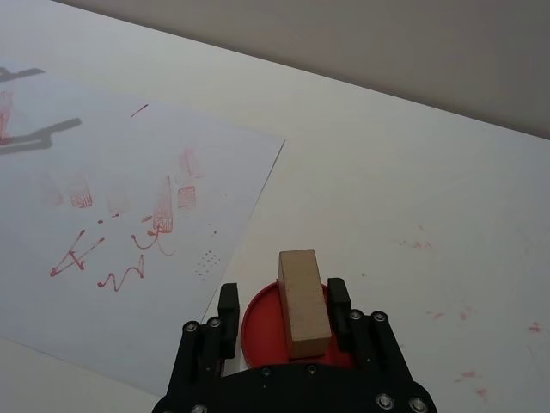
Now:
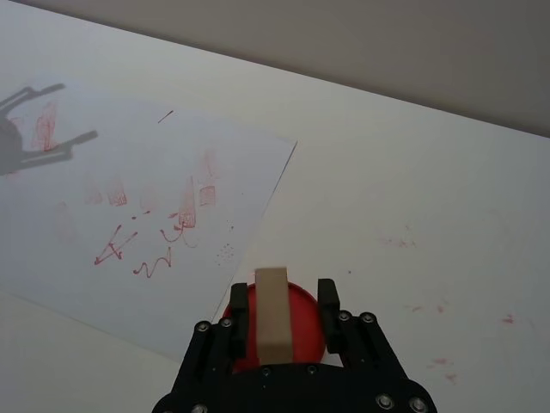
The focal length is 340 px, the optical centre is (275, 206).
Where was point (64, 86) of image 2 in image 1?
[22, 76]
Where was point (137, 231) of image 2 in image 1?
[103, 236]
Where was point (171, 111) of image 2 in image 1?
[146, 104]
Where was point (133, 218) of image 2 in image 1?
[99, 222]
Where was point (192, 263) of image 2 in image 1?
[168, 273]
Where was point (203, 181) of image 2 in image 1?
[182, 180]
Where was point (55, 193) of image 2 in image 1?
[5, 194]
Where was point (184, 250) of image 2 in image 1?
[159, 258]
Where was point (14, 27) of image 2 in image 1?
out of view
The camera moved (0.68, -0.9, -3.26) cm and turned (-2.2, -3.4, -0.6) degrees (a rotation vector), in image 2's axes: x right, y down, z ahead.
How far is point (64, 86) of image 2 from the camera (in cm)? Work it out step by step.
Match in image 1: (22, 76)
Lens distortion: small
With the camera's turn undone = (22, 76) rotated by (2.2, 3.4, 0.6) degrees = (50, 64)
Disparity in y = 64 - 86 = -22 px
Pixels from centre = 64 - 206 = -142 px
Depth = (focal length · move down - pixels from centre · move ahead) / disparity = (340 · (-0.9) - (-142) · (-3.26)) / (-22) = (-306 - 462.92) / (-22) = -768.92 / (-22) = 35.0 cm
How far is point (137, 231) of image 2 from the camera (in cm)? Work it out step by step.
Match in image 1: (103, 236)
Lens distortion: small
With the camera's turn undone = (103, 236) rotated by (2.2, 3.4, 0.6) degrees = (128, 221)
Disparity in y = 221 - 231 = -10 px
Pixels from centre = 221 - 206 = 15 px
Depth = (focal length · move down - pixels from centre · move ahead) / disparity = (340 · (-0.9) - 15 · (-3.26)) / (-10) = (-306 - (-48.9)) / (-10) = -257.1 / (-10) = 25.7 cm
